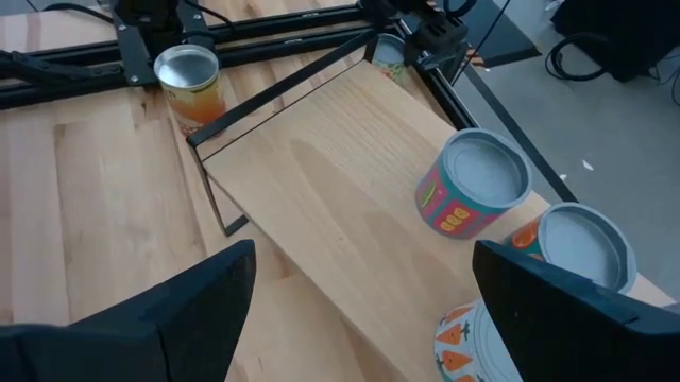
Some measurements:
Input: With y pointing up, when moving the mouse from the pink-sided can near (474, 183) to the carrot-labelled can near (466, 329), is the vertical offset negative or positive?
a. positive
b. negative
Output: b.
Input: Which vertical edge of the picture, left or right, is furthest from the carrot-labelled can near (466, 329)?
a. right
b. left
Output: b.
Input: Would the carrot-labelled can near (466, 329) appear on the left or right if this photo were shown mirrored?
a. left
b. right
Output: a.
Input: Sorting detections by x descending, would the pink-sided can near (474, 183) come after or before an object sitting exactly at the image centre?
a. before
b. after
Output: a.
